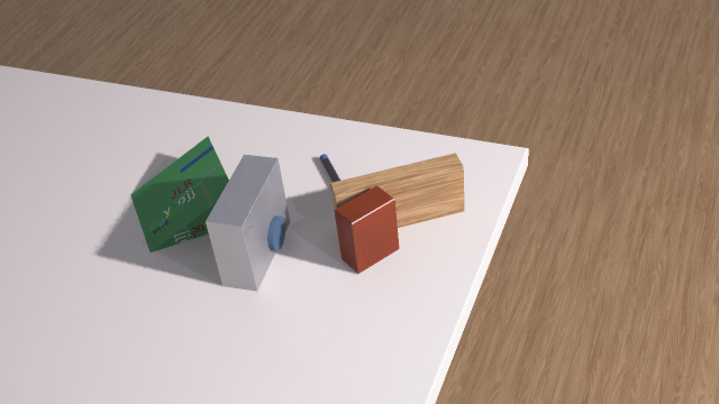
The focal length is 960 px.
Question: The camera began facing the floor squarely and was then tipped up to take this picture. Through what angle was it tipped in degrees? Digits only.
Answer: 49

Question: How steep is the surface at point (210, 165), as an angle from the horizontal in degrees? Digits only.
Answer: 25

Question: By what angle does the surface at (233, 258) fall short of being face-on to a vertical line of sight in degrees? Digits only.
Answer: 90

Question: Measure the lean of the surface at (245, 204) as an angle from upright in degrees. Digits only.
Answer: 89

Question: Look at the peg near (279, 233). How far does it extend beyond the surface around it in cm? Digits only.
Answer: 0.6

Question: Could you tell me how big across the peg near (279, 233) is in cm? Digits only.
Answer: 4.0

